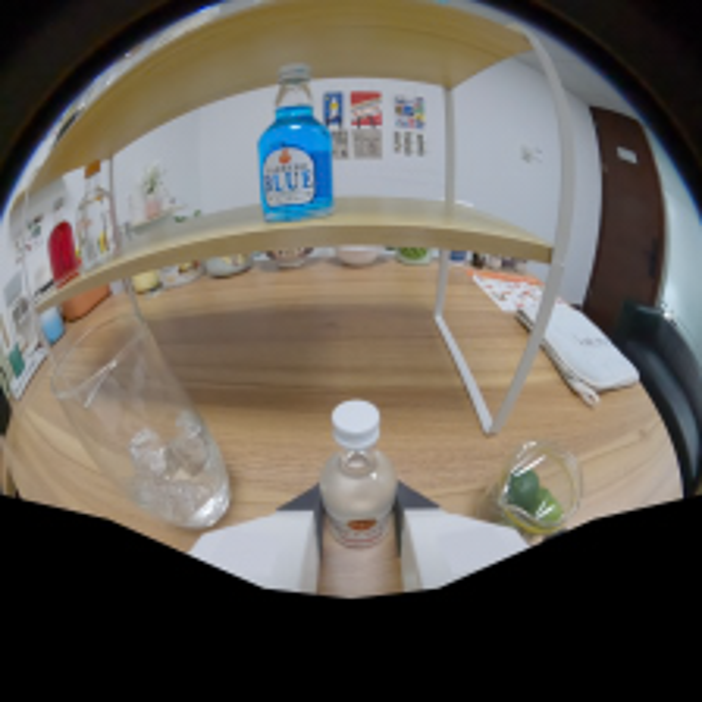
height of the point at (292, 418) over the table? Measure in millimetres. Its height is 0mm.
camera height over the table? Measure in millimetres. The camera is at 180mm.
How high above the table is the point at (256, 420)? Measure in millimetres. It's 0mm up.
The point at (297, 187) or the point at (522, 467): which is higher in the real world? The point at (297, 187) is higher.
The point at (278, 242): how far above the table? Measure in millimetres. Its height is 152mm.
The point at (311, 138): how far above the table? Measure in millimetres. Its height is 203mm.
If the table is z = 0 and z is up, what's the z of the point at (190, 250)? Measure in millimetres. Its height is 155mm.
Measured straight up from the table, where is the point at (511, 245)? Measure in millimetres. Its height is 155mm.
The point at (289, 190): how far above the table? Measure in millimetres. It's 176mm up.
